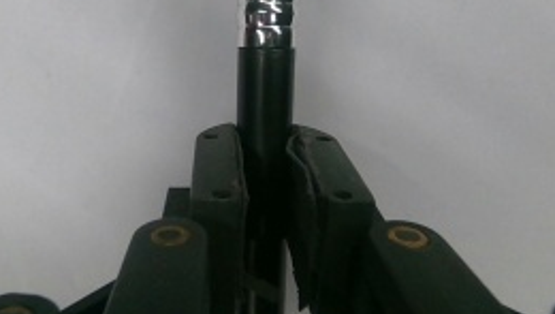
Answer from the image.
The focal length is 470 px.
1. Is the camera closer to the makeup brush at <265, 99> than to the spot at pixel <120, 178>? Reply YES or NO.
YES.
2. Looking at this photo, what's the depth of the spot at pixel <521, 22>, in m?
0.141 m.
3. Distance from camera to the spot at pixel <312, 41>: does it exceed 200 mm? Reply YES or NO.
NO.
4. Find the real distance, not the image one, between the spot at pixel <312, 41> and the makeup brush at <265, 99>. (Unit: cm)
5.4 cm.
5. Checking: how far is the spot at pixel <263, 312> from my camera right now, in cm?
9.1 cm.
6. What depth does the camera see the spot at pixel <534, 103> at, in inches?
5.5 in.
